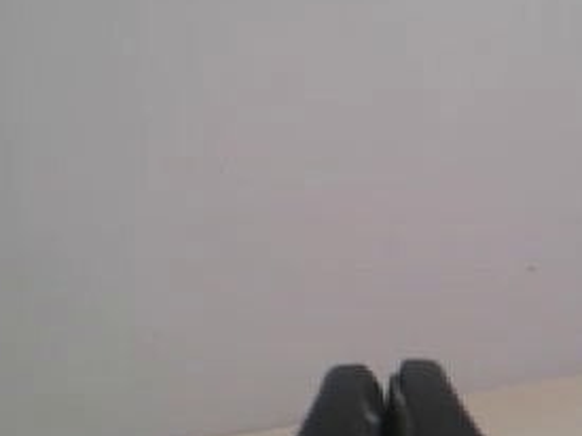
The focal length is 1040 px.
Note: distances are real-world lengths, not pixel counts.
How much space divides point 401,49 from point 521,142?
9.8 cm

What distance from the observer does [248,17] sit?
2.046 feet

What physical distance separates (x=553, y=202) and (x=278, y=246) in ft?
0.588

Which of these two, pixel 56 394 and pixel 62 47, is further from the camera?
pixel 56 394

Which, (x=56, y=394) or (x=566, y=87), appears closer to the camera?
(x=566, y=87)

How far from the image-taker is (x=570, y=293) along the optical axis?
0.681 m

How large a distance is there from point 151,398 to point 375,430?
0.627 metres

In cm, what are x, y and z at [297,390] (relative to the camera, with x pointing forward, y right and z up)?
(70.8, 0.5, -11.5)

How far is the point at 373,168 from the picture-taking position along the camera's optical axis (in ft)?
2.149

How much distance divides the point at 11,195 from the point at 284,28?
20.2 centimetres

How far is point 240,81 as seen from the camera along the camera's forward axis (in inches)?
25.12

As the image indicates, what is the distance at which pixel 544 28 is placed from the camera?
621 millimetres

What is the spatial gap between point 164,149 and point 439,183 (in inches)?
6.85

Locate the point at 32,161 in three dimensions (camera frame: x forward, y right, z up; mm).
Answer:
(661, -159, 35)

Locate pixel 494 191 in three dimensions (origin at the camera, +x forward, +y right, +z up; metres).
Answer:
(0.659, 0.130, 0.017)

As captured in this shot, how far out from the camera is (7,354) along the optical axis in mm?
708

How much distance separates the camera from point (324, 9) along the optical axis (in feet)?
2.036

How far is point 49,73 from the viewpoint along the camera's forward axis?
0.639 meters

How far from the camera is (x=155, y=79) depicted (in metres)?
0.639

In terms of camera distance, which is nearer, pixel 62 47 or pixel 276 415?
pixel 62 47

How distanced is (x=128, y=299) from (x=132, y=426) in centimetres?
9.1
